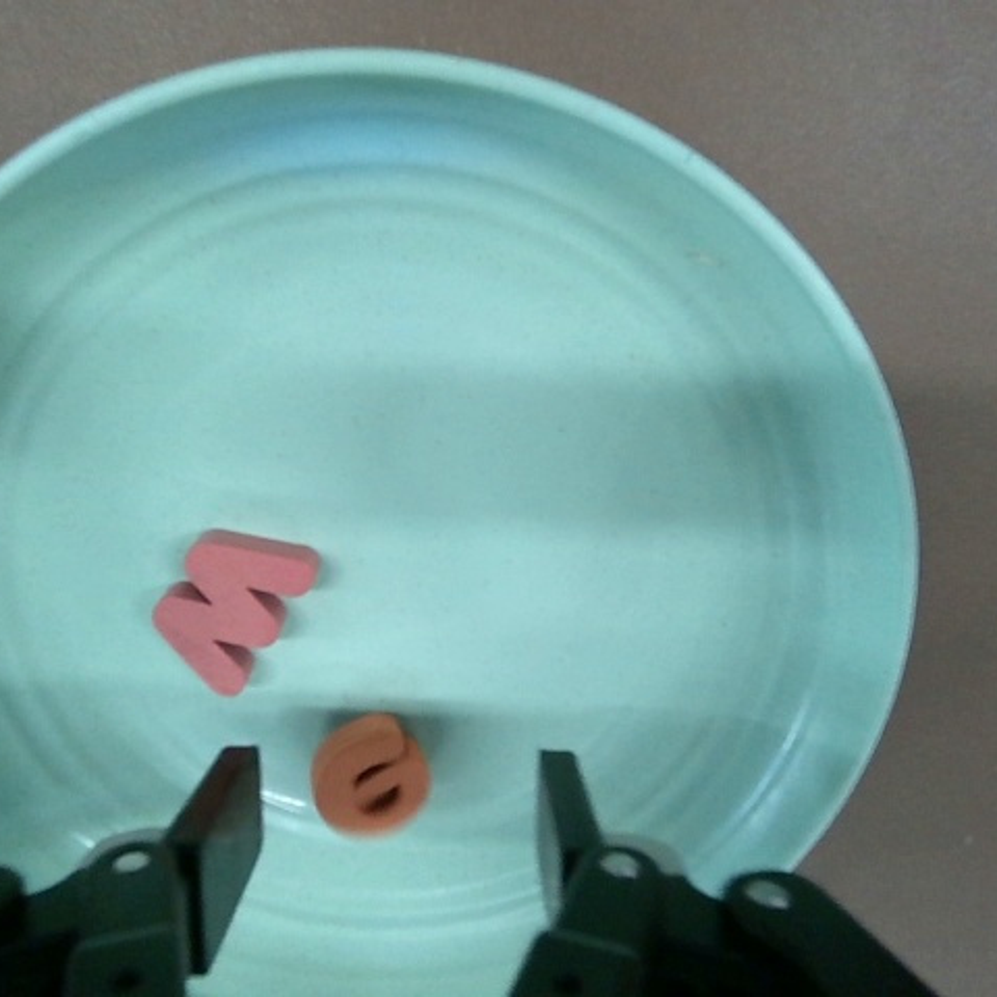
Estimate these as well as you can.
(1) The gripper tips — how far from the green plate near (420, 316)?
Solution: around 9.5 cm
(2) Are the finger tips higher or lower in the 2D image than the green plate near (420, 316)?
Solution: lower
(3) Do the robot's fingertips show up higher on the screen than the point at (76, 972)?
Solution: yes
